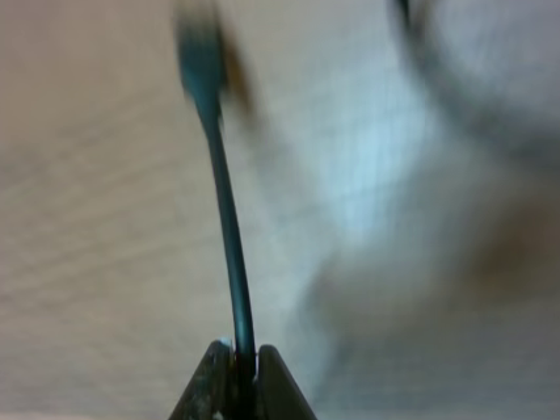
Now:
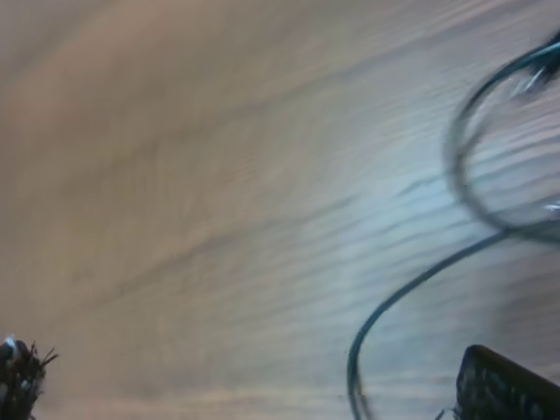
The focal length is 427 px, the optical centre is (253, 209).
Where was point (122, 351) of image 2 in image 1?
out of view
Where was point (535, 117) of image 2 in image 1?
out of view
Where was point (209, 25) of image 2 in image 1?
out of view
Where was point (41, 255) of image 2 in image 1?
out of view
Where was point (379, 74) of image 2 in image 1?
out of view
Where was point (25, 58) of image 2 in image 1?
out of view
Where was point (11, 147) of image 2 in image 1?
out of view
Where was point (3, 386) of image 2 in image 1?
on the gripper
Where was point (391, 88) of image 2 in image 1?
out of view
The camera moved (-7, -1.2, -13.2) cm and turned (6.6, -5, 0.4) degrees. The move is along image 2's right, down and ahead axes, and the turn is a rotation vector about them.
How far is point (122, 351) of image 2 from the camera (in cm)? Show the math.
Same point in image 1: out of view, so can't triangulate
Estimated depth ≈ 37.9 cm
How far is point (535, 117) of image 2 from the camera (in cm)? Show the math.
Same point in image 1: out of view, so can't triangulate
Estimated depth ≈ 24.5 cm
